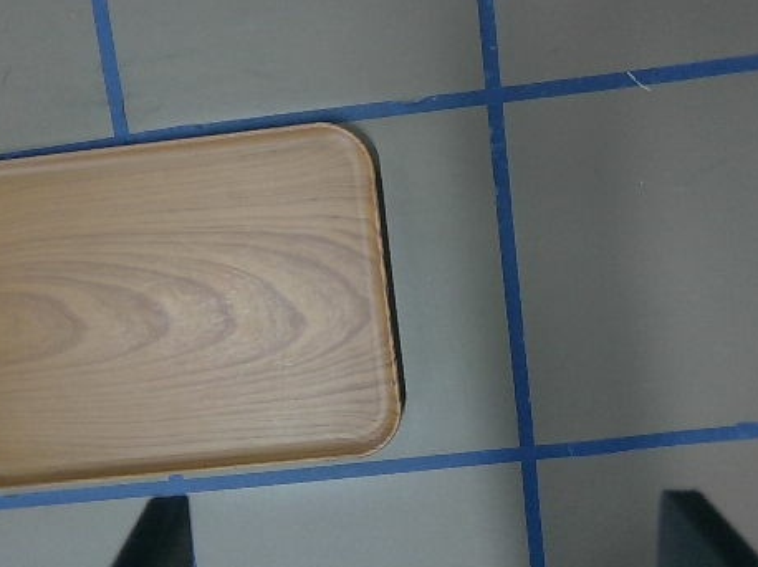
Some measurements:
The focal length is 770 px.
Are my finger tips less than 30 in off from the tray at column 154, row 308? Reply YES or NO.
YES
